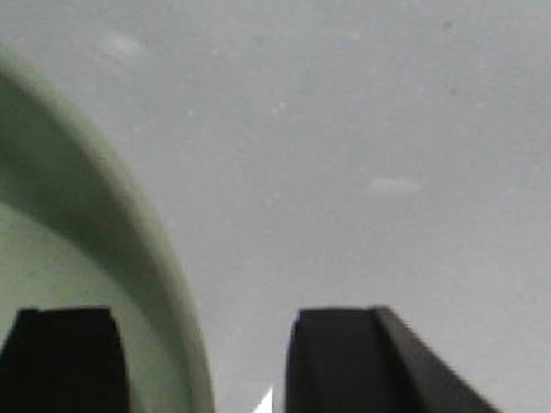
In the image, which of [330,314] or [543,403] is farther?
[543,403]

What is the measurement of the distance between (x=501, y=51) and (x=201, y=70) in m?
0.055

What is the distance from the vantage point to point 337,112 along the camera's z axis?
16.2 cm

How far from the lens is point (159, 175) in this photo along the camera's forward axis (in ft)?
0.545

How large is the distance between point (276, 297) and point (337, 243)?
0.016 meters

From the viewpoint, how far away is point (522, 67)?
0.521ft

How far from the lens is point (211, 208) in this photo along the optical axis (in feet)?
0.547

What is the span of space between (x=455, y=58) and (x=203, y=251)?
60mm

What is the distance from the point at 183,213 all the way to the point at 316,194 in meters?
0.026

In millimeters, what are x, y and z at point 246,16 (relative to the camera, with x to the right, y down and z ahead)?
(-5, -36, 160)

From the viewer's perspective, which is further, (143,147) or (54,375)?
(143,147)

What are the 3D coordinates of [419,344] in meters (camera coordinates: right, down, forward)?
(0.016, 0.015, 0.099)

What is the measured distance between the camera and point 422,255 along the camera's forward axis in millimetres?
164

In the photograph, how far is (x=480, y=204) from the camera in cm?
16.3

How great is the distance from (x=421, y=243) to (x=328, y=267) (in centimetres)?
1.8

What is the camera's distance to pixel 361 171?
0.163 meters

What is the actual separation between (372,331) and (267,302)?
65mm

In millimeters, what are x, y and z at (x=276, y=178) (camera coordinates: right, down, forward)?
(0, -5, 165)

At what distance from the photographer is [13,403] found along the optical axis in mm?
87

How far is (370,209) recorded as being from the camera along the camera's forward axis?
16.4 centimetres

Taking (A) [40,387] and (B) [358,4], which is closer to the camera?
(A) [40,387]
